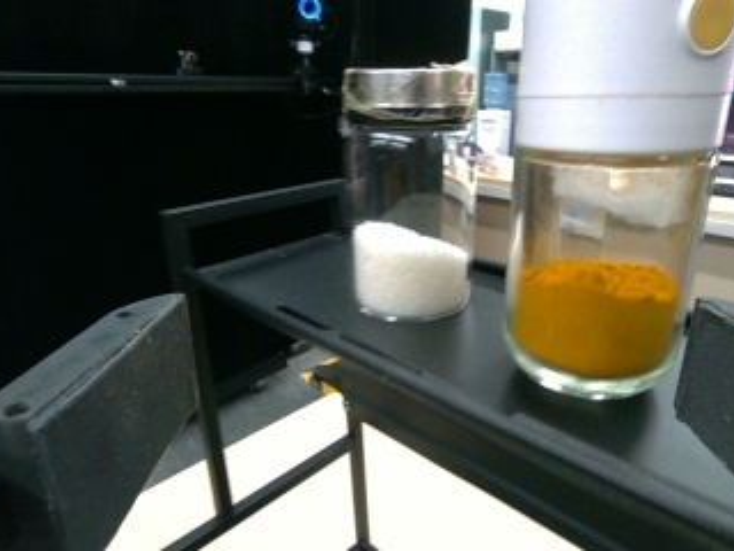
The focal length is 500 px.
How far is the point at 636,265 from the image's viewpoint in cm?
14.4

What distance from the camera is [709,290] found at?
1350mm

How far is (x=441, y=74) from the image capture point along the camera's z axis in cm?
19.7

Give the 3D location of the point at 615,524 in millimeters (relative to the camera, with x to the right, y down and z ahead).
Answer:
(126, 126, 246)

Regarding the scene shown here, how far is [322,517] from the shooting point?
1.634ft

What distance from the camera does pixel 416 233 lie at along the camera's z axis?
0.211 metres

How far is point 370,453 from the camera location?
1.889 feet

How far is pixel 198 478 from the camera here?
551mm

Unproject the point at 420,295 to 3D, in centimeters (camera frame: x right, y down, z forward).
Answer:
(2.3, 0.8, 21.5)

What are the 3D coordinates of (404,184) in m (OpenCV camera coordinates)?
(0.016, -0.038, 0.207)

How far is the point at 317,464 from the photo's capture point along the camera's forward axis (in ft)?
1.255

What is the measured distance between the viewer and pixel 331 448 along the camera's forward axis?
39.6 centimetres
